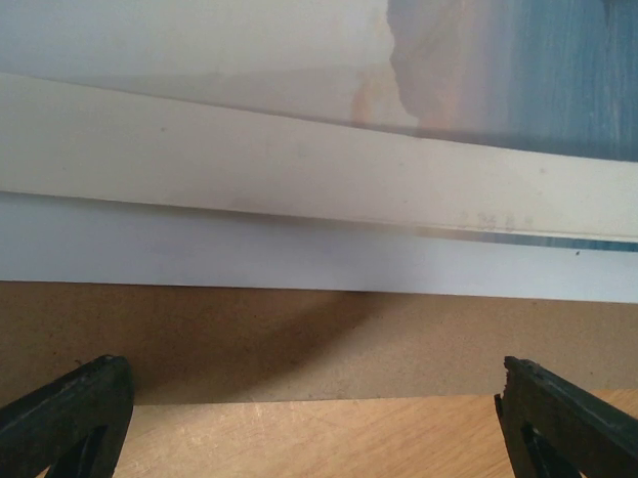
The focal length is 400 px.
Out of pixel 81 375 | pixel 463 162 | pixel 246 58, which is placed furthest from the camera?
pixel 463 162

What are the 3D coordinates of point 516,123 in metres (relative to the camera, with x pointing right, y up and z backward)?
(0.067, 0.039, -0.136)

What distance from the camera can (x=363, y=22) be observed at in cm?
11.2

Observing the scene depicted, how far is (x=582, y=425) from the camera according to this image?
0.07 meters

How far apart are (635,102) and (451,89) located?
0.09 metres

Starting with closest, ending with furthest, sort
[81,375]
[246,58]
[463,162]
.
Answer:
1. [81,375]
2. [246,58]
3. [463,162]

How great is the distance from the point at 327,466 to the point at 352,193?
82 mm

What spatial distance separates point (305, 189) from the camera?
4.21 inches

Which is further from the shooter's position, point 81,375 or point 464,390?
point 464,390

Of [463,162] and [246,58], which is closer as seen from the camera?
[246,58]

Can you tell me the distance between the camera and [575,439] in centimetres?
6.7

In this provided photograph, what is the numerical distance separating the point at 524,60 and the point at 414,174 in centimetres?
6.1

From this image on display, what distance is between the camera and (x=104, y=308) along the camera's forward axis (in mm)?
95

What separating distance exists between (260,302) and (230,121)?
48 millimetres

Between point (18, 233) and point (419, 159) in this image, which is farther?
point (419, 159)

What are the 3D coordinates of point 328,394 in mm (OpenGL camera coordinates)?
(3, -46, -119)

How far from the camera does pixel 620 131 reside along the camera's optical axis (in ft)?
0.51

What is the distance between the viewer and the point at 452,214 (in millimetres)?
124

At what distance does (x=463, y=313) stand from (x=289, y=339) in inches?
2.40

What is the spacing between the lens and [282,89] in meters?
0.10

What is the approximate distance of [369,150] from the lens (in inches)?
4.44

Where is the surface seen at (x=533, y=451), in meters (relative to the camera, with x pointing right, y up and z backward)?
(0.044, -0.044, -0.082)

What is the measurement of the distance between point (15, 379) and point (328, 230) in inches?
3.26
